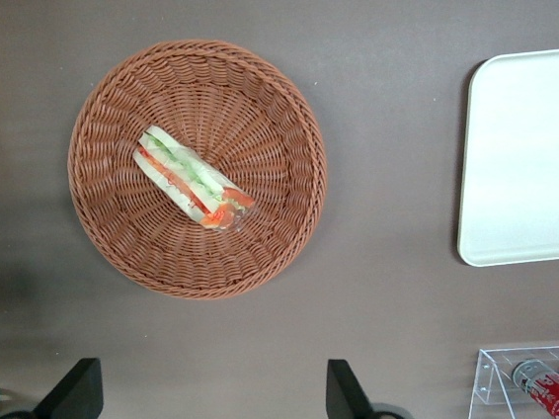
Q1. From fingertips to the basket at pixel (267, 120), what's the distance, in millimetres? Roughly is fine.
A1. Around 361 mm

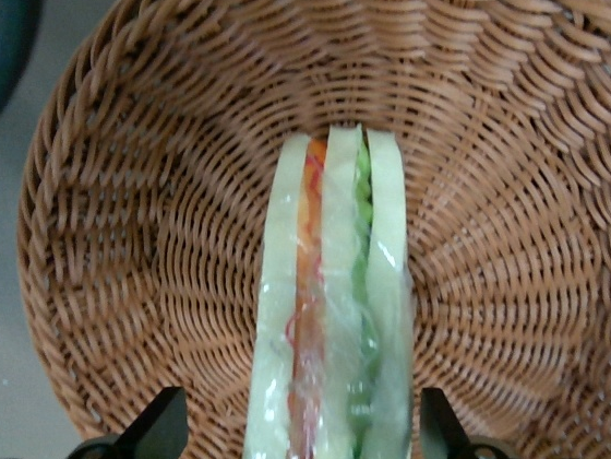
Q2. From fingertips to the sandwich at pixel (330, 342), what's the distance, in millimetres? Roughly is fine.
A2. Around 45 mm

